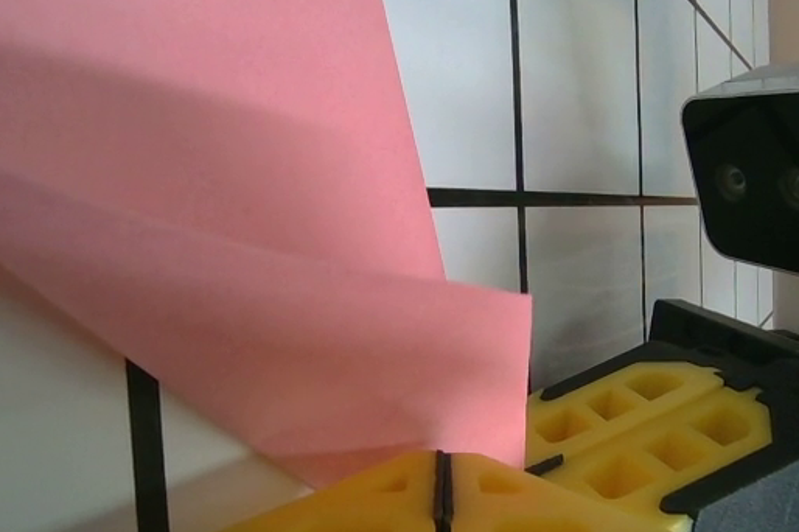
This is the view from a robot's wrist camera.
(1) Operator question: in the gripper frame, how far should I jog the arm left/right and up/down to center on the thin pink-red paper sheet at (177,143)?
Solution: left 34 mm, up 51 mm
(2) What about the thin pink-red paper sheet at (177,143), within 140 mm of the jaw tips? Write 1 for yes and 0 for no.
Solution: 1
